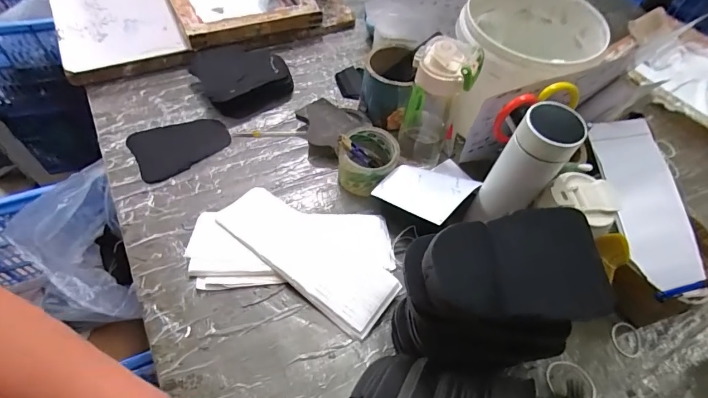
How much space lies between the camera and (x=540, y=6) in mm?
644

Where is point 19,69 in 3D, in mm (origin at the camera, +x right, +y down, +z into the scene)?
(-965, -373, 1157)

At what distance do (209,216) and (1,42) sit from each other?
1.01m

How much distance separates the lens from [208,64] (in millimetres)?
744

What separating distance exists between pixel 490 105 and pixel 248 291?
0.40 meters

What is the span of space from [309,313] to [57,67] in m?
1.15

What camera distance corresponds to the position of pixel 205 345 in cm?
48.3

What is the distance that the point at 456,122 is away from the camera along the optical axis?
0.65m

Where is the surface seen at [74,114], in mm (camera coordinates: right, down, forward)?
(-904, -273, 1295)

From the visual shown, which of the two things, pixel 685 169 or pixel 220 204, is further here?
pixel 685 169

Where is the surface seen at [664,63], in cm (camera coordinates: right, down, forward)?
(64.7, -28.3, 83.4)

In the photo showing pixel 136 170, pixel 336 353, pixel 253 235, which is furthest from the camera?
pixel 136 170

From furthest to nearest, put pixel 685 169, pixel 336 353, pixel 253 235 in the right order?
1. pixel 685 169
2. pixel 253 235
3. pixel 336 353

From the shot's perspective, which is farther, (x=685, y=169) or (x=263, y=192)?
(x=685, y=169)

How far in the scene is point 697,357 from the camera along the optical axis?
20.29 inches

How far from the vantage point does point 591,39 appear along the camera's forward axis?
594mm

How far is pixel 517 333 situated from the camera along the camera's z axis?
0.38m

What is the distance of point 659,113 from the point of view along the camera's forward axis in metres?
0.74

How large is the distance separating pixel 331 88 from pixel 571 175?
1.454ft

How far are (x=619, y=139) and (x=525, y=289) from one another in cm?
36.1

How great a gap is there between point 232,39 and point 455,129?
455 mm

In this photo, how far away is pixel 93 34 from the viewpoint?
2.417 ft

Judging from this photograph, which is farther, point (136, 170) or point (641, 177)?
point (136, 170)
